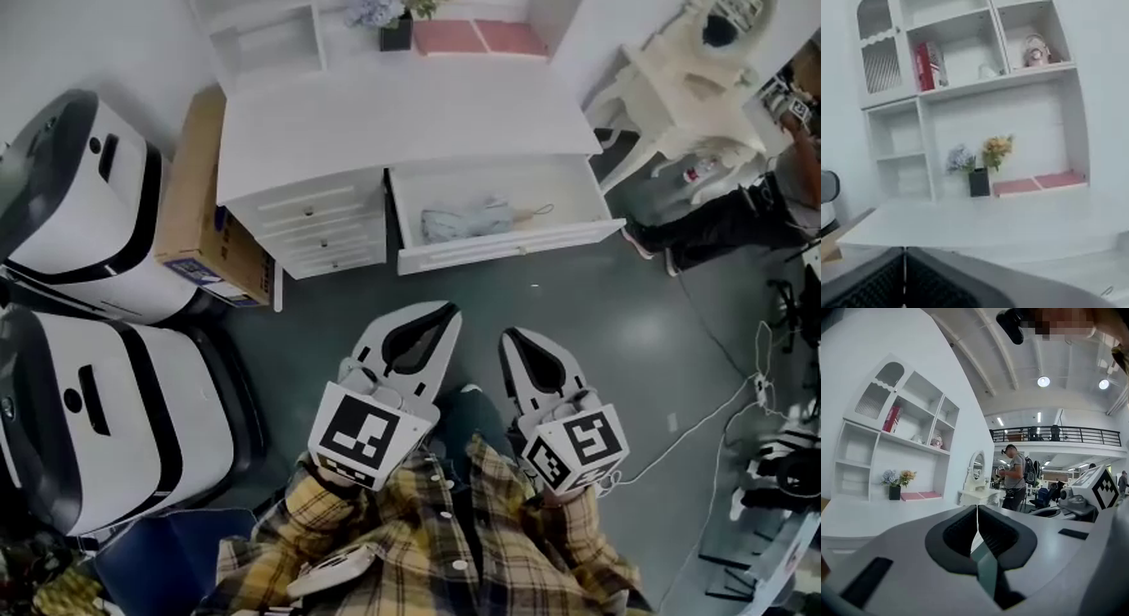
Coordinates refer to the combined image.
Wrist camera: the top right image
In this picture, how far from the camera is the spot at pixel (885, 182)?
It's about 93.4 cm away.
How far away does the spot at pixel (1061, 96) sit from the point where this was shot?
Somewhere near 101.8 cm.
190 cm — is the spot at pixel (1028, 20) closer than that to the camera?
yes
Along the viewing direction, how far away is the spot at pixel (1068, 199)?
That's 78.5 cm.
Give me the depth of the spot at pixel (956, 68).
103.2 cm from the camera.
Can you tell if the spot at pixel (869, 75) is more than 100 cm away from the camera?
no
